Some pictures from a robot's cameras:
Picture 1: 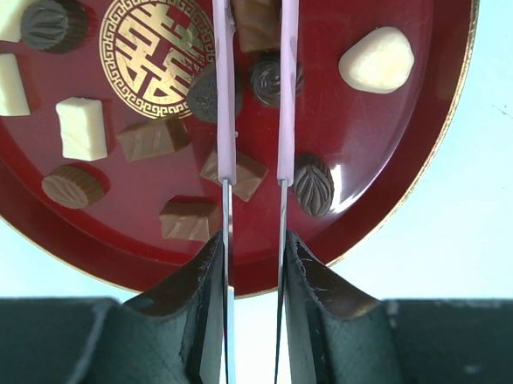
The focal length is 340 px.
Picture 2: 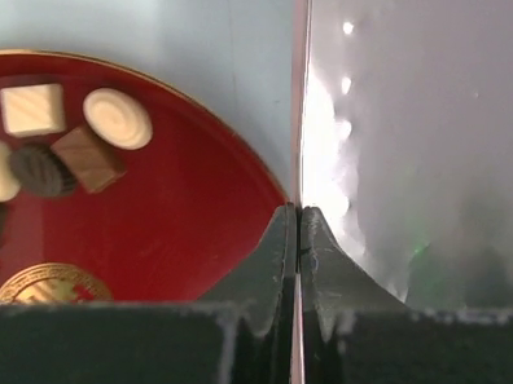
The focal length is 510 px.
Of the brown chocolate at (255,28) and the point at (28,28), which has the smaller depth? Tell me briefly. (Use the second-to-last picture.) It's the brown chocolate at (255,28).
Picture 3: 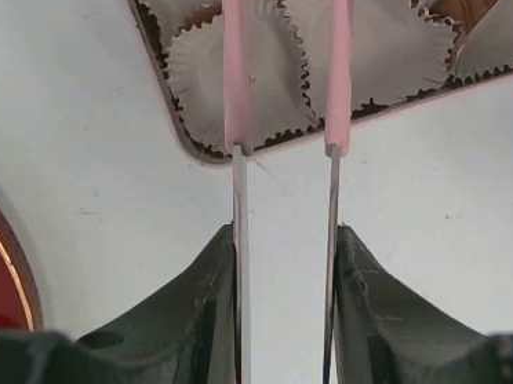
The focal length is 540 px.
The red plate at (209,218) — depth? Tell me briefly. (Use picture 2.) It's 294 mm away.
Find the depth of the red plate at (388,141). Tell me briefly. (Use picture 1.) Estimated at 187 mm.
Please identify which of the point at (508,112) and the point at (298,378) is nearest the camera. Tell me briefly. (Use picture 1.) The point at (298,378) is closest.
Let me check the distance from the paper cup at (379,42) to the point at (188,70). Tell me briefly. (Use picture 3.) Roughly 91 mm in a straight line.
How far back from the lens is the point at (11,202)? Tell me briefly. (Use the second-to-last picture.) Somewhere near 293 mm.
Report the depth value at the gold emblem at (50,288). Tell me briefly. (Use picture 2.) That's 299 mm.
